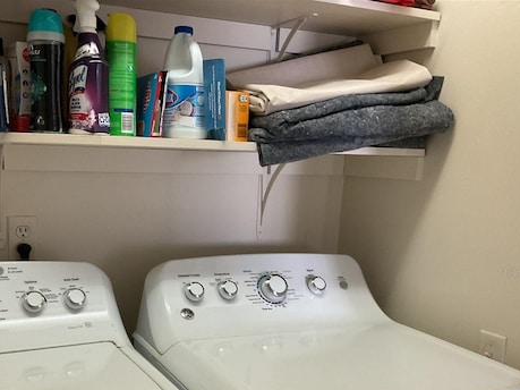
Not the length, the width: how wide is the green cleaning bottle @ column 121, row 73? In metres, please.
0.06 meters
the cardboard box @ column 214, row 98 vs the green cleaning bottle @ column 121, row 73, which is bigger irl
The green cleaning bottle
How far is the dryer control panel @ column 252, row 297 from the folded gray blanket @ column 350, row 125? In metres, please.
0.49 meters
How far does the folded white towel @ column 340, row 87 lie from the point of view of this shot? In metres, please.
2.39 meters
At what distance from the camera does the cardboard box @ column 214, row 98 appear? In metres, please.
2.29 meters
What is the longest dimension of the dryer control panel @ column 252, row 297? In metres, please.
0.58 meters
